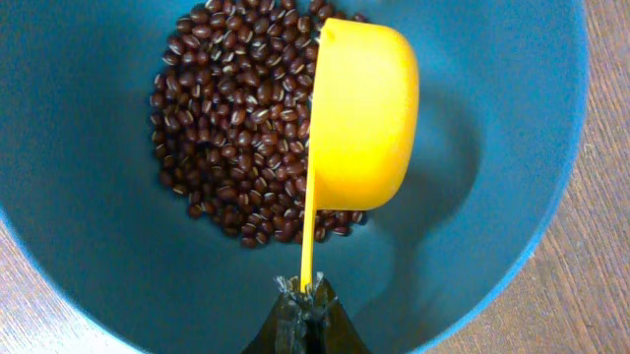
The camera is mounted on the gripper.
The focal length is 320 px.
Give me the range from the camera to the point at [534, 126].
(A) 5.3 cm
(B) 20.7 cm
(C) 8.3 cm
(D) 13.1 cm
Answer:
(C) 8.3 cm
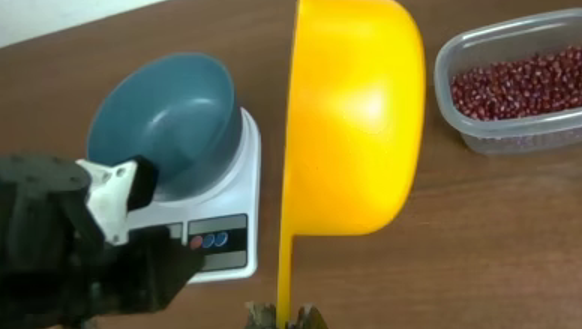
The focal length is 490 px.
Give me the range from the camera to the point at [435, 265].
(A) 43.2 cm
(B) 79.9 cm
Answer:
(A) 43.2 cm
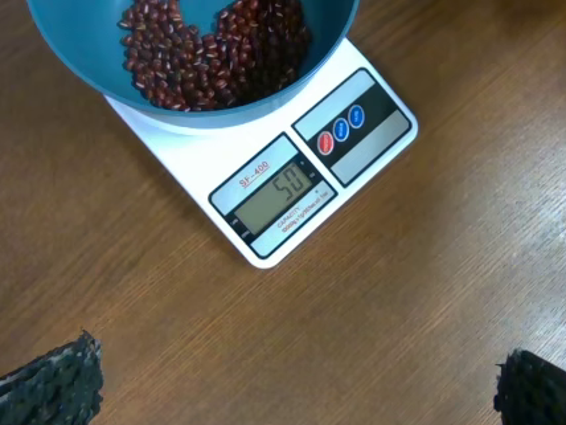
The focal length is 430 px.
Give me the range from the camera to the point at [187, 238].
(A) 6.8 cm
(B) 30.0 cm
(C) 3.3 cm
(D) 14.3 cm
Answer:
(B) 30.0 cm
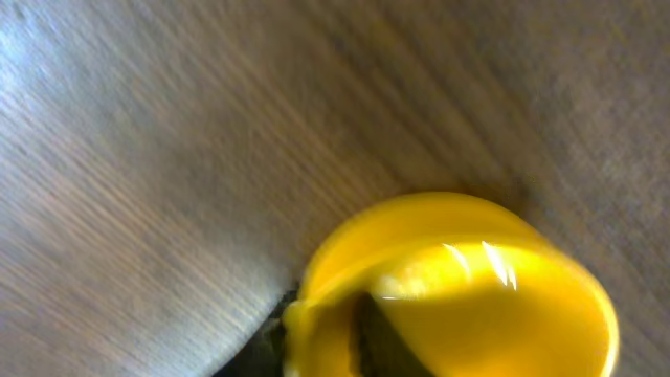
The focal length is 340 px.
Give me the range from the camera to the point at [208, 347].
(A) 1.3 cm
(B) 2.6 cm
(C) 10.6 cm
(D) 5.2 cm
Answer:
(C) 10.6 cm
